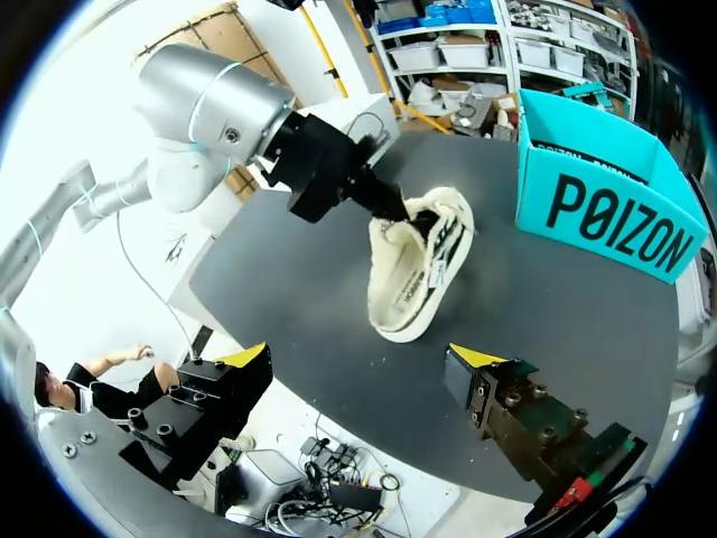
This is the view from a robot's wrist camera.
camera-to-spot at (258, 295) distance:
17.7 in.
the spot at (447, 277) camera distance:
12.1 in.
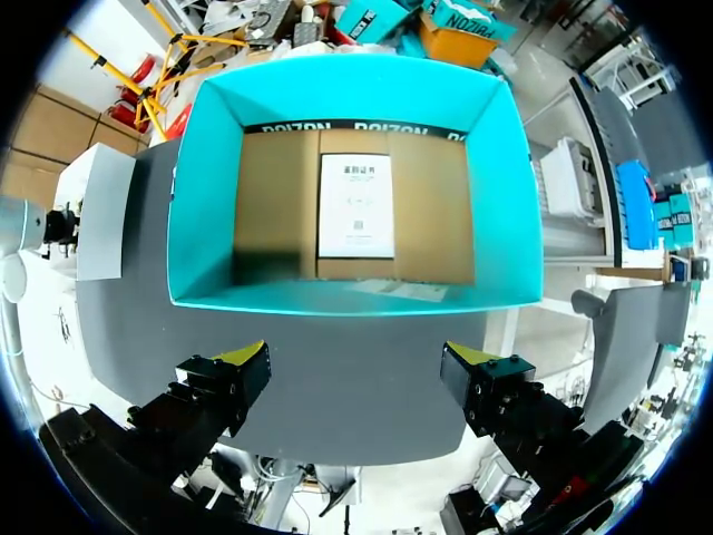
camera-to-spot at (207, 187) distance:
10.0 in.
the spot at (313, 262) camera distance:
13.5 in.
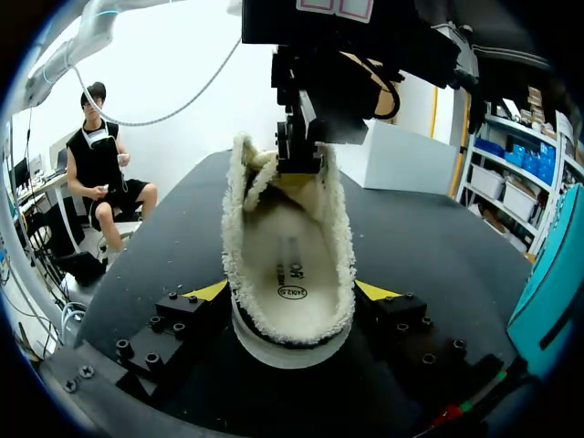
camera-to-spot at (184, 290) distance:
5.0 in.
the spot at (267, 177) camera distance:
5.5 in.
